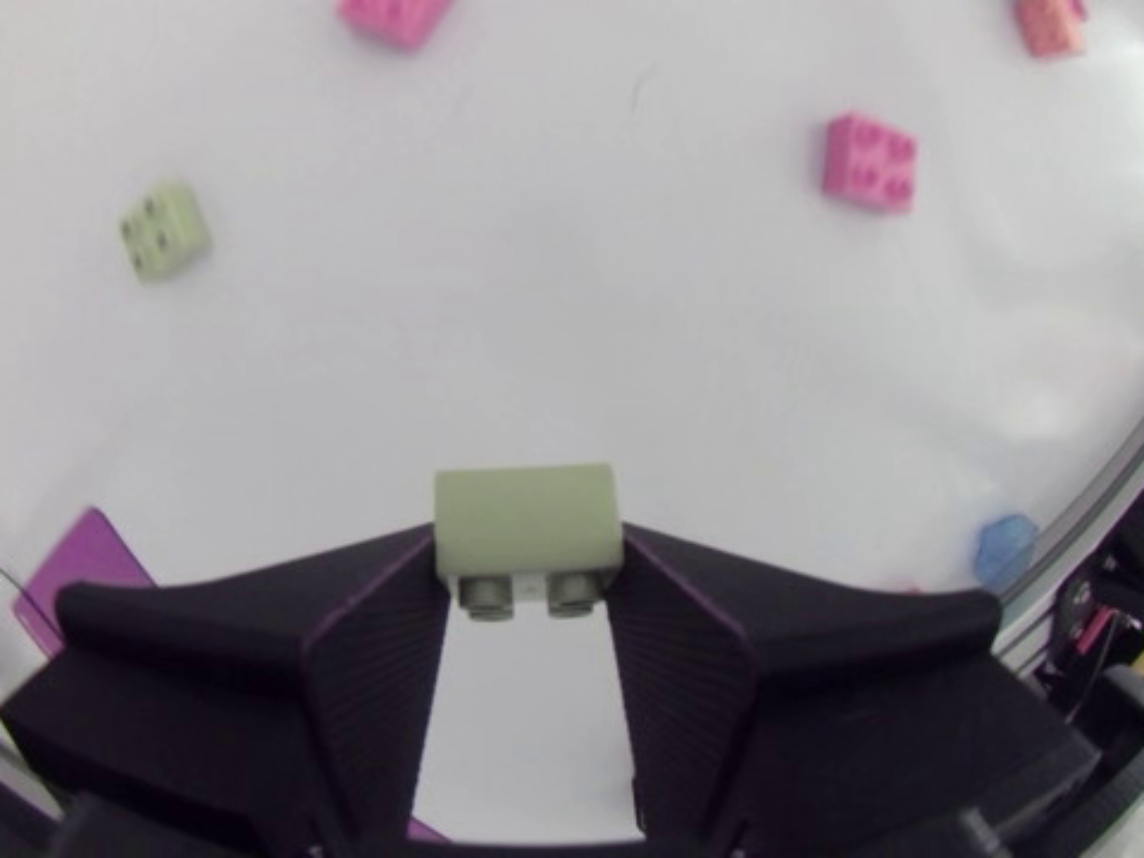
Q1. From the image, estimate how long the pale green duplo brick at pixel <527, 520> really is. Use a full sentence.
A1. The object referred to as the pale green duplo brick at pixel <527, 520> is roughly 31 millimetres long.

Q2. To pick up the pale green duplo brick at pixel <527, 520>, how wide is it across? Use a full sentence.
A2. Width-wise, the pale green duplo brick at pixel <527, 520> comes in at 18 millimetres.

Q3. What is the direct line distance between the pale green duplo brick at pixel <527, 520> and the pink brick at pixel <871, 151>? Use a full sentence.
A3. Taking depth into account, the pale green duplo brick at pixel <527, 520> and the pink brick at pixel <871, 151> are 172 millimetres apart.

